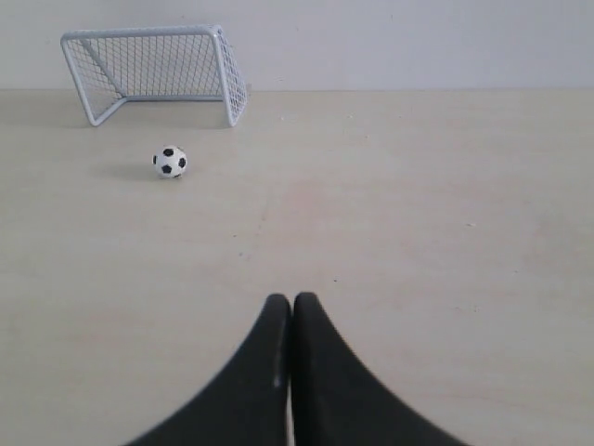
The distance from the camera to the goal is 67.5 cm.
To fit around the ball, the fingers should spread 3.5 cm.
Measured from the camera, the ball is 49.3 cm away.
